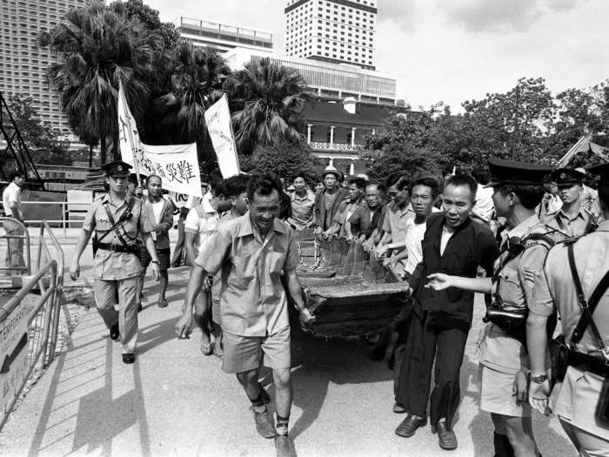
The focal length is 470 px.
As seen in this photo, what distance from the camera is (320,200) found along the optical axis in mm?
8719

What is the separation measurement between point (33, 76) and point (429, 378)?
54.8 m

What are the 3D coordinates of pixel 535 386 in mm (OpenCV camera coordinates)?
(1024, 698, 2098)

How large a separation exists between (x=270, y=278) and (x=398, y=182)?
8.98 feet

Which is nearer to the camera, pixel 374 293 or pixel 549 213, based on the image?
pixel 374 293

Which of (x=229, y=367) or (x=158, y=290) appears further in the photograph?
(x=158, y=290)

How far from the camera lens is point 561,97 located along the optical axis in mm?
18891

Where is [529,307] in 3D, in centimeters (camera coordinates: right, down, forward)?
(98, 34, 205)

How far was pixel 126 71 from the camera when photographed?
64.4 ft

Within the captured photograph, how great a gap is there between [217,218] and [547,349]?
3.60 meters

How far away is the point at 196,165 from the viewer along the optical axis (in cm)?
741

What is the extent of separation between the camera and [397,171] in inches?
965

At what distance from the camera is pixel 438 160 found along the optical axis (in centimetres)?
2373

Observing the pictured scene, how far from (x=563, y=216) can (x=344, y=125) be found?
40696 mm

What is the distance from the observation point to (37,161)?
33188 mm

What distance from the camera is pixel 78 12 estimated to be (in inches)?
778

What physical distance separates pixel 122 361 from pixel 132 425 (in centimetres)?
126

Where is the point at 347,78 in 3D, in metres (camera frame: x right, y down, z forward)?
(6.77, -23.53, 74.44)

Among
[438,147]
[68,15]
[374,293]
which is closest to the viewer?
[374,293]

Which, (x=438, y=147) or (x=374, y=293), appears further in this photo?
(x=438, y=147)

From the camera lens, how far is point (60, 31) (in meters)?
19.5

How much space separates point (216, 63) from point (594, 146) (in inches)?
743

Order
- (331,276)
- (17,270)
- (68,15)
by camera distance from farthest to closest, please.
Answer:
(68,15), (17,270), (331,276)
